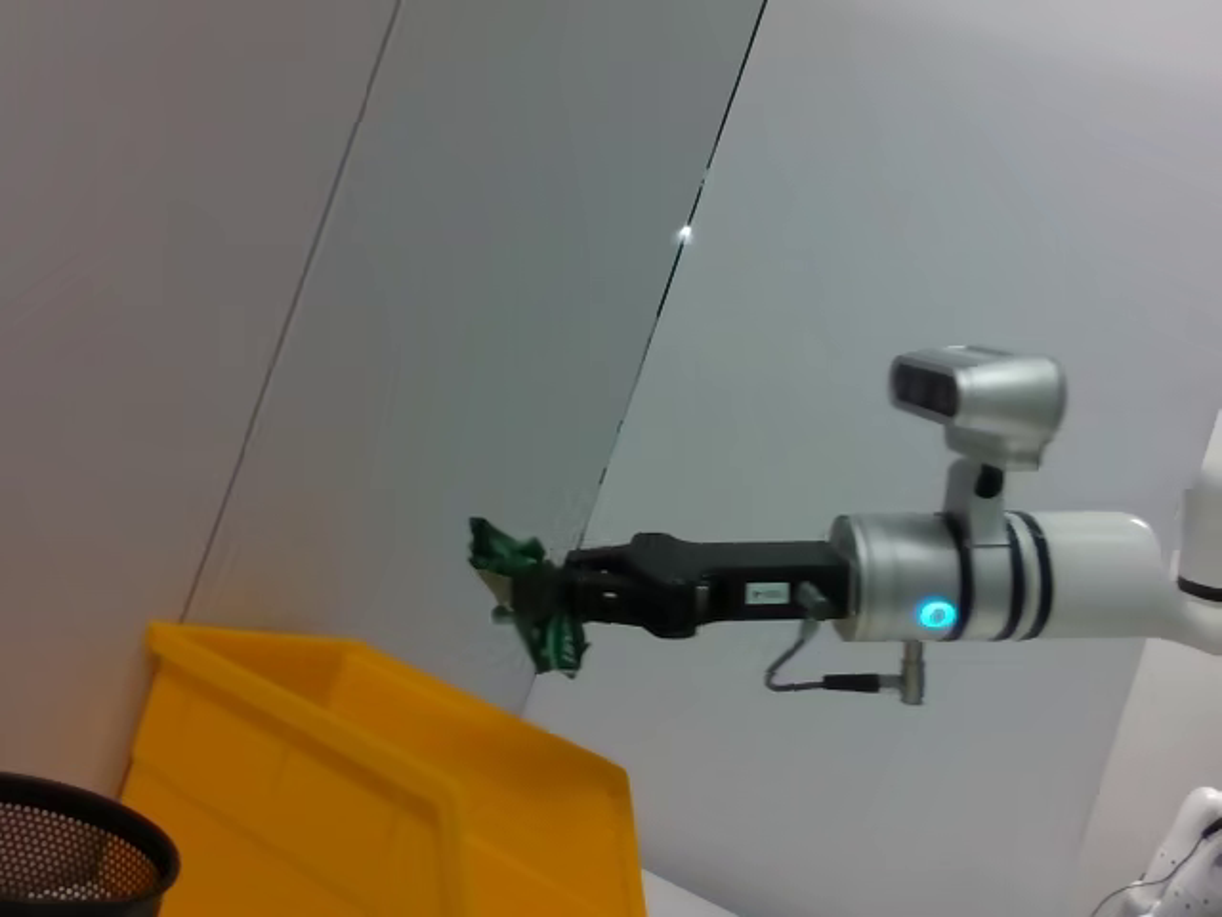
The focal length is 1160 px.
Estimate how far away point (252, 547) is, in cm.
56.4
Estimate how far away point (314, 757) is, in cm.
46.7
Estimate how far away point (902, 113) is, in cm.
86.9
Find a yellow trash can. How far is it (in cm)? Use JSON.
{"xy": [365, 767], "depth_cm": 45.4}
